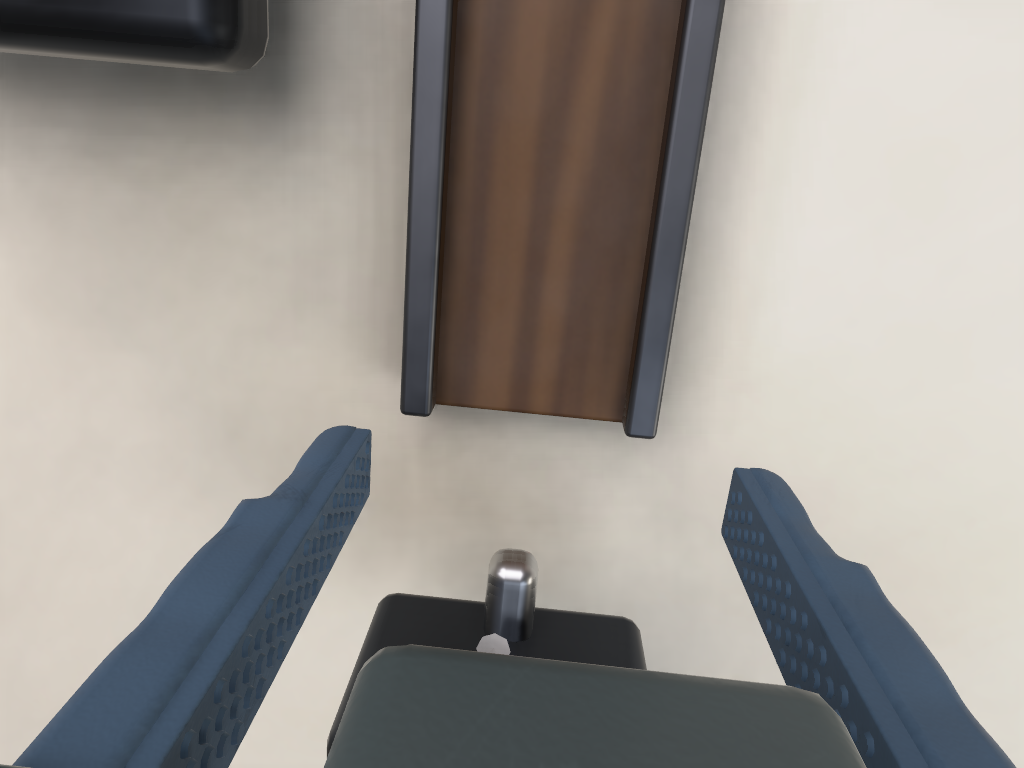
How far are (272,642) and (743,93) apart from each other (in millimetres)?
199

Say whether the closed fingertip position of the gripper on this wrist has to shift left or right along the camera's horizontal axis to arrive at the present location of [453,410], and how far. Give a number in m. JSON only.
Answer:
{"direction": "left", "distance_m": 0.029}

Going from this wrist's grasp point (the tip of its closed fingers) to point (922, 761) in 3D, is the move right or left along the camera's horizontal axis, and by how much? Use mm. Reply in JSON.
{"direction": "right", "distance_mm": 40}

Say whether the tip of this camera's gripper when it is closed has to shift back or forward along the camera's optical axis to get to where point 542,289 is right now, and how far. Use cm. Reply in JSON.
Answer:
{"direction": "forward", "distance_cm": 5.8}

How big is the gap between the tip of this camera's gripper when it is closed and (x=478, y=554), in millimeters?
119

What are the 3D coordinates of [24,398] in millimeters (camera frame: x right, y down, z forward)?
(-176, 5, 266)

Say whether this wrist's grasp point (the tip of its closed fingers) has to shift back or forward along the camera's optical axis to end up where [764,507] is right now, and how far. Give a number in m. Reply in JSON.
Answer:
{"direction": "back", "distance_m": 0.022}

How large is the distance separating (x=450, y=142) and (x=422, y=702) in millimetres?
192

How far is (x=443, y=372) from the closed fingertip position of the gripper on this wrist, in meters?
0.079

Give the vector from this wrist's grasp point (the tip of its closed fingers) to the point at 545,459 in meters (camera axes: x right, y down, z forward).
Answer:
(0.004, 0.005, 0.096)

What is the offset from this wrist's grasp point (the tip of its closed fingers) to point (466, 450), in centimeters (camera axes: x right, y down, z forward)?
(-2.4, 0.2, 9.6)

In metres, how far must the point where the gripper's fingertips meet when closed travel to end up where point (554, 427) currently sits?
0.092

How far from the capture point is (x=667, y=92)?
0.206m

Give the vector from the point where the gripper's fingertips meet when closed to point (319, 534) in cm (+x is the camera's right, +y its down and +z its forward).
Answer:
(-4.2, 0.4, -3.8)

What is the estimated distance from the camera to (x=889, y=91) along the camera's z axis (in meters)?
0.219

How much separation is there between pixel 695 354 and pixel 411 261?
101 mm

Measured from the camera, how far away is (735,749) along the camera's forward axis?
42 millimetres

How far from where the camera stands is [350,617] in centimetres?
28.8

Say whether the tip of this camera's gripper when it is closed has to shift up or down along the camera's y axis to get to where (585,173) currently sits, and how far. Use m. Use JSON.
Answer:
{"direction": "up", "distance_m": 0.083}

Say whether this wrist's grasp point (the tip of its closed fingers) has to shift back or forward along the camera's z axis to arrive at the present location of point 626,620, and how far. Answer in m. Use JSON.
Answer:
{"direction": "forward", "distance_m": 0.051}
